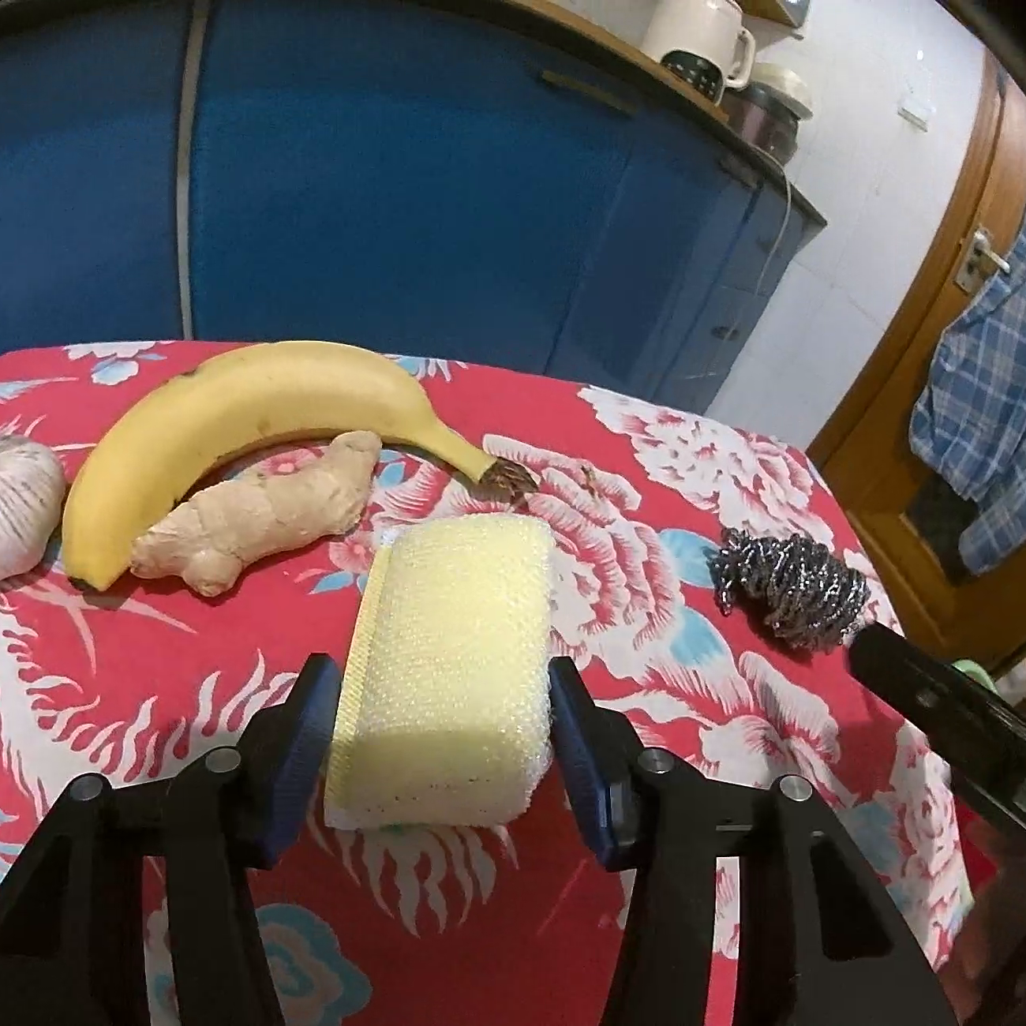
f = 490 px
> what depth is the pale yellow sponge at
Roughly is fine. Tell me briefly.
Approximately 10 cm.
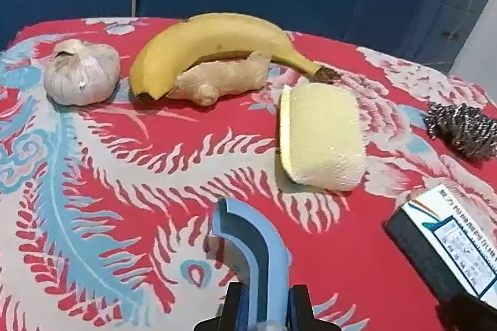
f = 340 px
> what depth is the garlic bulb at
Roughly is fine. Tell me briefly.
Approximately 17 cm.
